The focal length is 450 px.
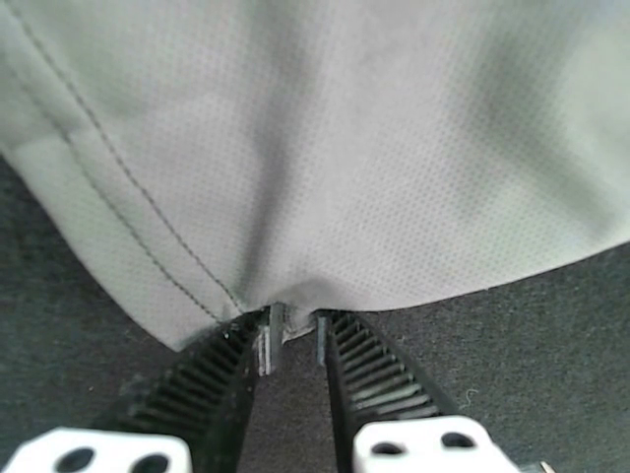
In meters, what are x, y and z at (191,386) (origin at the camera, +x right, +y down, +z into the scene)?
(-0.028, 0.039, 0.112)

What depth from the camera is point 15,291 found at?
119mm

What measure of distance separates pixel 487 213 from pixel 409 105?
0.150 feet

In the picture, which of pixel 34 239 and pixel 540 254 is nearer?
pixel 34 239

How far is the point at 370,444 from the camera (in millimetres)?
92

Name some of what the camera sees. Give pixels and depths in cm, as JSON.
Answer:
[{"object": "grey shirt", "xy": [335, 148], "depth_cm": 13.5}]

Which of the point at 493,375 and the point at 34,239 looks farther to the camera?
the point at 493,375

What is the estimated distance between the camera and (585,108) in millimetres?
143

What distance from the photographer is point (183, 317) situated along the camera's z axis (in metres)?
0.148

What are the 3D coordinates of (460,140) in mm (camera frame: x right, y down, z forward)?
(50, -29, 145)

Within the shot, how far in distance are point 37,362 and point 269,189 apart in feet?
0.277

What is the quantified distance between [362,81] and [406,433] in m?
0.094

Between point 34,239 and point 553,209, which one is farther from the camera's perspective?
point 553,209

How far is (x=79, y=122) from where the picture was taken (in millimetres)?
123

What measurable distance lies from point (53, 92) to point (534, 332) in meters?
0.167

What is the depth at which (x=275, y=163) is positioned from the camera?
13.4 cm

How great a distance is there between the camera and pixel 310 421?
6.31 inches

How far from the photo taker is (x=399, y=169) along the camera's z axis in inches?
5.74
